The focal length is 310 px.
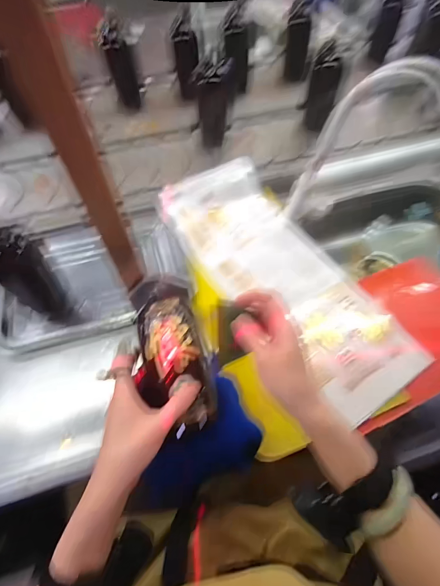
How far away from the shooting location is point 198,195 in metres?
0.677

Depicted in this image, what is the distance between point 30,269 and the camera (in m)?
0.454

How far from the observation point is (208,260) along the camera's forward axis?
0.592 meters

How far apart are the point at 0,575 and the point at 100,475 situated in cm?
51.9

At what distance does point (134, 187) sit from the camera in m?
0.676

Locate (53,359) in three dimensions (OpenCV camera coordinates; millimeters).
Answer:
(-270, 108, 501)

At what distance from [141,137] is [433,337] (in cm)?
78.7

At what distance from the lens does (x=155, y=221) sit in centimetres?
65.1

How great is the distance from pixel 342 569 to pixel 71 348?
0.481 meters

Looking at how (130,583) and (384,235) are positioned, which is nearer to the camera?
(130,583)

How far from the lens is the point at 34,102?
9.60 inches

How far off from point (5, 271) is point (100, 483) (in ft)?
1.027

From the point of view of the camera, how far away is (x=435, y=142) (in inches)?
29.23

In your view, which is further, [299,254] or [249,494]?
[299,254]

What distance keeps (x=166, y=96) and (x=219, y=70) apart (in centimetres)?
29.3

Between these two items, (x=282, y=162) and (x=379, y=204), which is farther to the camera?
(x=379, y=204)

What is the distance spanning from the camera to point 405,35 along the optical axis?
933 mm

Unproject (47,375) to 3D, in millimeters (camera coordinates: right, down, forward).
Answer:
(-273, 131, 489)

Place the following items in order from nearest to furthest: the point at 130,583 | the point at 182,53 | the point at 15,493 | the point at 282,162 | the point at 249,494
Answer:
the point at 130,583, the point at 15,493, the point at 249,494, the point at 282,162, the point at 182,53

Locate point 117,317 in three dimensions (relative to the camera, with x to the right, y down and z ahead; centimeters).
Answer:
(-17.7, 4.2, 53.4)

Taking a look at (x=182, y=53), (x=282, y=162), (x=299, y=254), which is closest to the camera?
(x=299, y=254)

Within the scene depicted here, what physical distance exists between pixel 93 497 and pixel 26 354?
30.2cm

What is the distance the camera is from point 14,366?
0.498 meters
